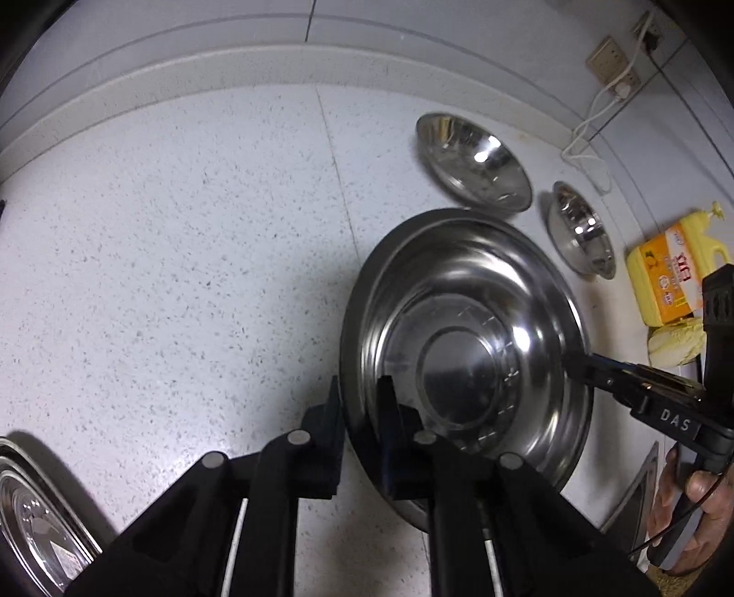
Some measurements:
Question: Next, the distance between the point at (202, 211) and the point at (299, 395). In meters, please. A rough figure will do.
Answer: Straight line: 0.14 meters.

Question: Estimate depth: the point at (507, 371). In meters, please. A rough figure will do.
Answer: About 0.16 meters.

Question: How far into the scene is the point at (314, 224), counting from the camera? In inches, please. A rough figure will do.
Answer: 7 inches, roughly.

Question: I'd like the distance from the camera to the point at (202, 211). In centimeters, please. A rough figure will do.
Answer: Maybe 16 centimeters.

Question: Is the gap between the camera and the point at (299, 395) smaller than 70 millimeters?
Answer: No

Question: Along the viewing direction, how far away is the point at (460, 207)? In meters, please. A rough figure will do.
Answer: About 0.22 meters from the camera.

